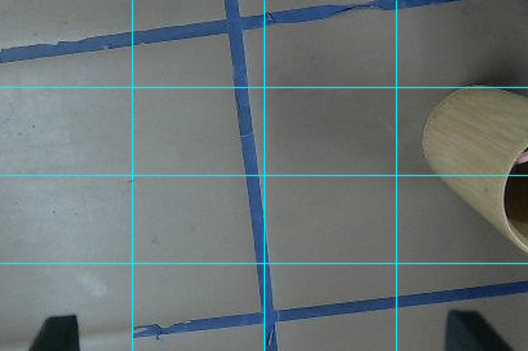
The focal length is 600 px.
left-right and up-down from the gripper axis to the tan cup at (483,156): 5.9 in right, 0.5 in up
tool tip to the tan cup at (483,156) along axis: 7.9 in
